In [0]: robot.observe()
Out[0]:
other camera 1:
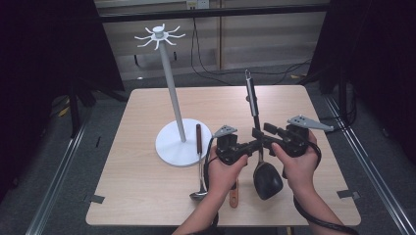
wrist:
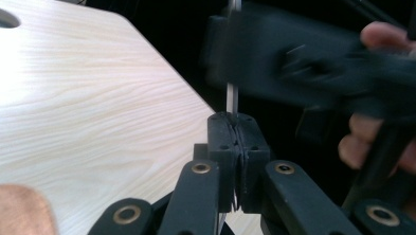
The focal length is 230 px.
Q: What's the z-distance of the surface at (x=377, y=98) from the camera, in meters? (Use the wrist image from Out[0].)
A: Looks like 0.066 m.
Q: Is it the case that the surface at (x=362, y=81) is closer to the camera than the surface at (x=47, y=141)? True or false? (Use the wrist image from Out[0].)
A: True
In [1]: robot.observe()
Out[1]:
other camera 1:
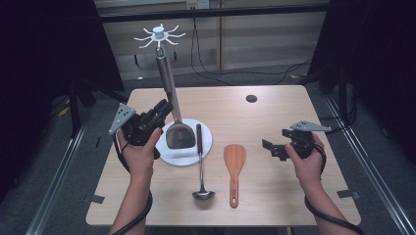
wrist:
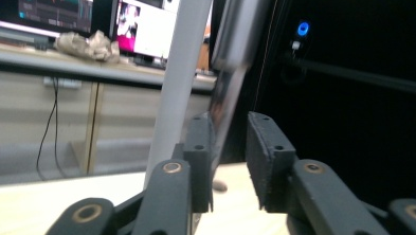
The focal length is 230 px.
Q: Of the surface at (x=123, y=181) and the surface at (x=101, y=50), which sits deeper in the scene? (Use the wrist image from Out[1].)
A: The surface at (x=101, y=50) is deeper.
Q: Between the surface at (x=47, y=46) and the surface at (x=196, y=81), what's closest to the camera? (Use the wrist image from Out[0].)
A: Closer: the surface at (x=47, y=46)
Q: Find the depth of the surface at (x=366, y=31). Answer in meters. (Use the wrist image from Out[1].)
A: 1.076 m, roughly.
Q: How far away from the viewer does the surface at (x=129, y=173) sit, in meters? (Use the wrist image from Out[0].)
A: That's 0.243 m.
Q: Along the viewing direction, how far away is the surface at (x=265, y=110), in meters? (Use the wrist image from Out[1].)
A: About 1.543 m.
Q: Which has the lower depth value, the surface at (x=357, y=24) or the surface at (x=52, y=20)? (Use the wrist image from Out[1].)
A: The surface at (x=357, y=24), by the look of it.
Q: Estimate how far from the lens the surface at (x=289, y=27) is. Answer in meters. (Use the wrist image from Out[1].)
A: Its depth is about 1.375 m.
